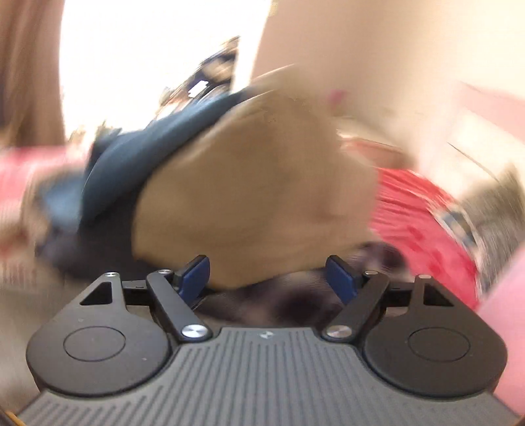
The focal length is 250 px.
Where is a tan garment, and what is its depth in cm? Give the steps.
Position in the image: (265, 194)
Edges: (197, 137), (299, 270)
Span in the image = √((299 − 197)² + (270 − 137)²) = 168 px
Actual span ≈ 11.9 cm
Depth = focal length × actual span ÷ span in the image = 250 × 11.9 ÷ 168 = 17.7 cm
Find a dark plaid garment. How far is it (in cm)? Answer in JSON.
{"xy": [298, 299], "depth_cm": 16.8}
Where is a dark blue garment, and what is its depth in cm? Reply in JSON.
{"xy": [128, 157], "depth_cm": 15.4}
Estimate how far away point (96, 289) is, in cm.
6.9
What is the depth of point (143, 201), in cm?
14.8
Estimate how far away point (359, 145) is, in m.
0.89
